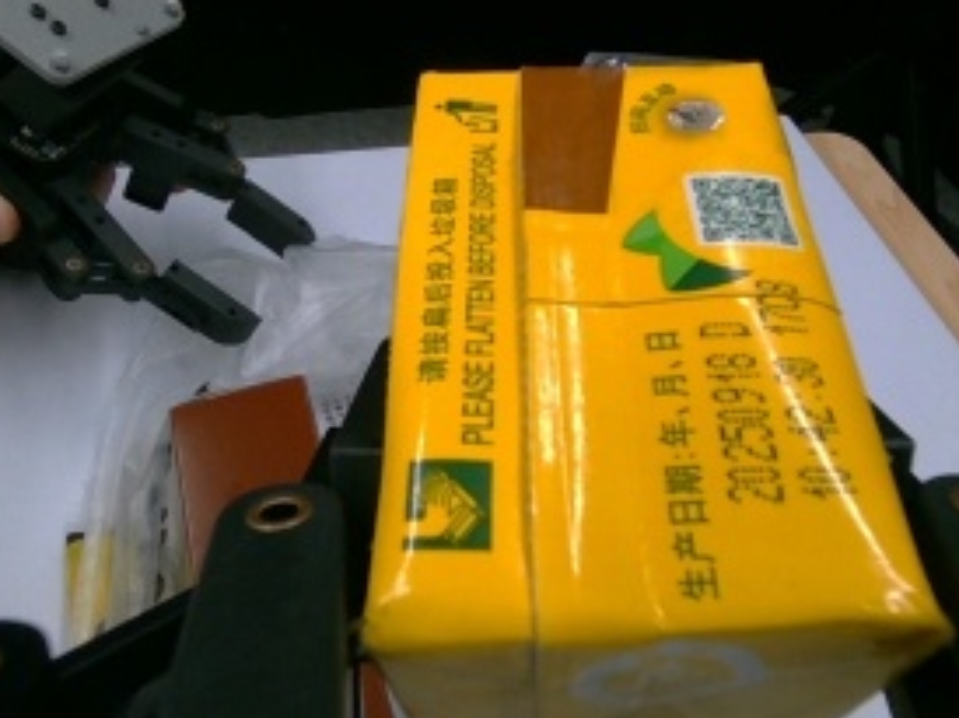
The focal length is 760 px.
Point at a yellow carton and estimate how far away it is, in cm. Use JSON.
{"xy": [652, 583], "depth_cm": 6.2}
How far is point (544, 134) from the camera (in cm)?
9.3
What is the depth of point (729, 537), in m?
0.064
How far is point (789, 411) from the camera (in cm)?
7.1
